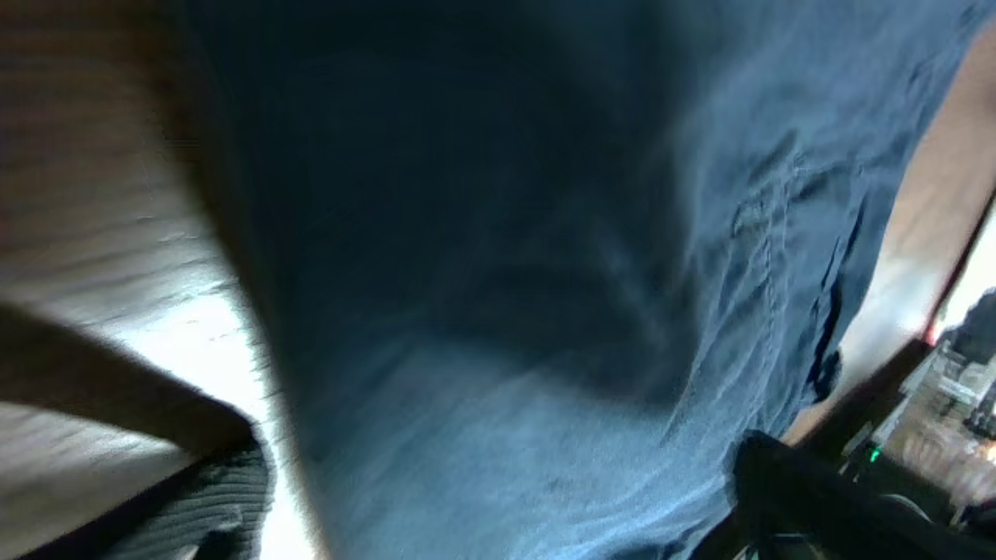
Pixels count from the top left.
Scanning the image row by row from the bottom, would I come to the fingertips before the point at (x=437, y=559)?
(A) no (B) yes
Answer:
A
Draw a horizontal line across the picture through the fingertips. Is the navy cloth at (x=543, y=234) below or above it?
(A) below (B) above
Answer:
B
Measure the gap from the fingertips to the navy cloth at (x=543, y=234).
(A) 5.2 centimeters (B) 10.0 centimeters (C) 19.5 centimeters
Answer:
A
